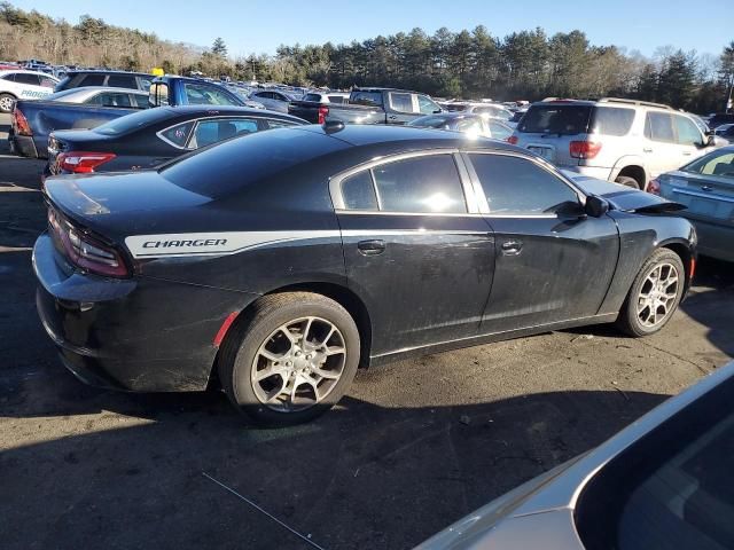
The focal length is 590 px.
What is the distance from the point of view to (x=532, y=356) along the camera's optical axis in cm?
449

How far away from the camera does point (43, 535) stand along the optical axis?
2.42m

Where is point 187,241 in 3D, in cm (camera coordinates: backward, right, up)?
(-295, -90, 17)

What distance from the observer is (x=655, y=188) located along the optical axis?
7477 mm

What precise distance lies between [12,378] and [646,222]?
15.2ft

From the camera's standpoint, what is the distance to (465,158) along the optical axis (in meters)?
3.87

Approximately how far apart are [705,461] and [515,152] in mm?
3053

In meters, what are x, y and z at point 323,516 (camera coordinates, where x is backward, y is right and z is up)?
(-2.67, -0.19, -1.09)

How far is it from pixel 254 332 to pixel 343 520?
103cm

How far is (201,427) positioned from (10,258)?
3.66 m

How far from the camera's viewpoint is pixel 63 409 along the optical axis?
333 centimetres

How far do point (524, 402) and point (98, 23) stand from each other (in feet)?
278

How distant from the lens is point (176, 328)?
296cm

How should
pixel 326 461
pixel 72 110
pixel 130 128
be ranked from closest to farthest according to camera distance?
pixel 326 461 → pixel 130 128 → pixel 72 110

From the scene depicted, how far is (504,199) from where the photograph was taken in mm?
3979

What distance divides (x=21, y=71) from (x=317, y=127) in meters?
23.1

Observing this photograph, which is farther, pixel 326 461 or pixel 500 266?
pixel 500 266

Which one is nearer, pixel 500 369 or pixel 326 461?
pixel 326 461

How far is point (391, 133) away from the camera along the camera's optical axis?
3.95 meters

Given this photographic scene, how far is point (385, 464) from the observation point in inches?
121

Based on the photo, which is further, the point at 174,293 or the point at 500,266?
the point at 500,266

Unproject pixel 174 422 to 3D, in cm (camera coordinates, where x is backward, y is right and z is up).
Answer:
(-332, -108, -83)

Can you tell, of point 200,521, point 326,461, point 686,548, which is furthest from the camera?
point 326,461
